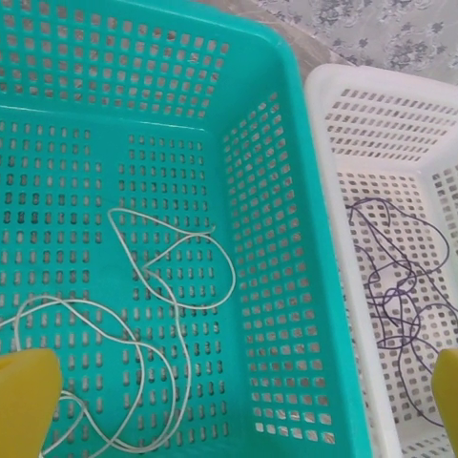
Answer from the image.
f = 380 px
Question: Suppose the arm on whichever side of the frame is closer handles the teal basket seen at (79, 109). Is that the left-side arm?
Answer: Yes

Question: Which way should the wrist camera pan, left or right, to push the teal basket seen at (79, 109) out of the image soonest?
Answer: Right

